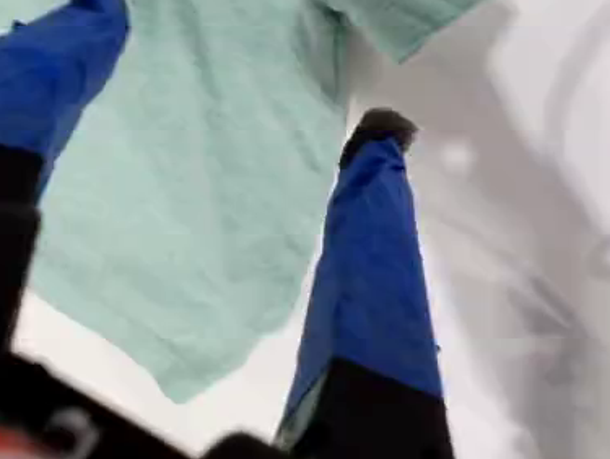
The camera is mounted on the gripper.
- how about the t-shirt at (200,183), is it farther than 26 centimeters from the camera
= Yes
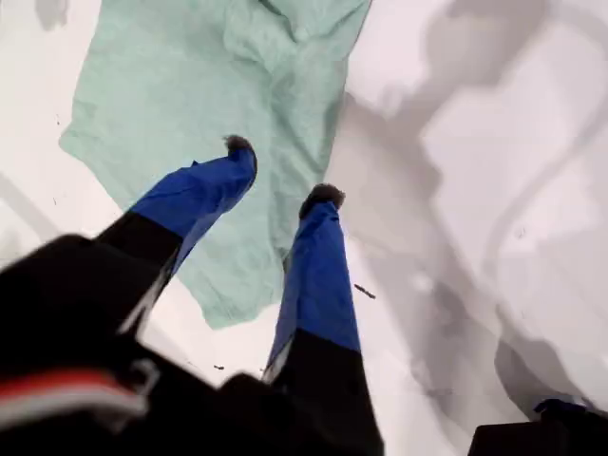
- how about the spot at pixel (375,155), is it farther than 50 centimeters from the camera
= No
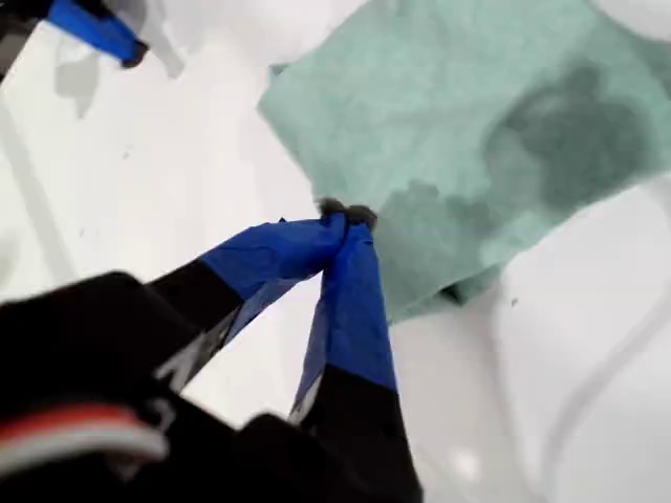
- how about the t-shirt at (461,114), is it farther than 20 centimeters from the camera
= Yes
